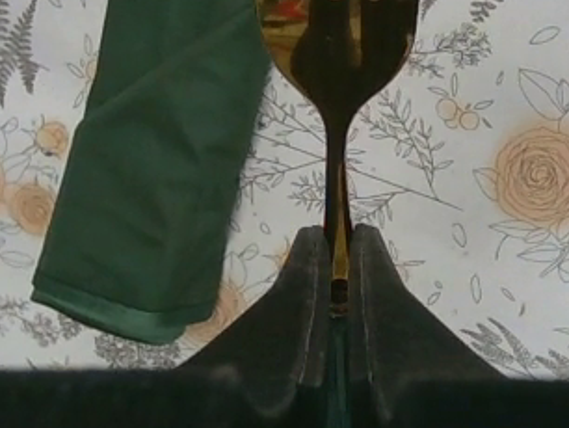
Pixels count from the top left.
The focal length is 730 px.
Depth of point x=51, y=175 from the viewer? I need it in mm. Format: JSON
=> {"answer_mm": 379}
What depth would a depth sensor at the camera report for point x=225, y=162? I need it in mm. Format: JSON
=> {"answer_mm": 319}
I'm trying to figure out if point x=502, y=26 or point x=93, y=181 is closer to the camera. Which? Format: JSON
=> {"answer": "point x=502, y=26"}
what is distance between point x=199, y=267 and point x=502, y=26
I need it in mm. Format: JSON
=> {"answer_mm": 167}
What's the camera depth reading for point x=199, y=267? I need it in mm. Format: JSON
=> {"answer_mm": 334}
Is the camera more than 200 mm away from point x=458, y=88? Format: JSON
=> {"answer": true}
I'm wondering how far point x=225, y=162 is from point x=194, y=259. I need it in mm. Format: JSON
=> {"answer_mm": 46}
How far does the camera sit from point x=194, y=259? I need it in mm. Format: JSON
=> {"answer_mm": 331}
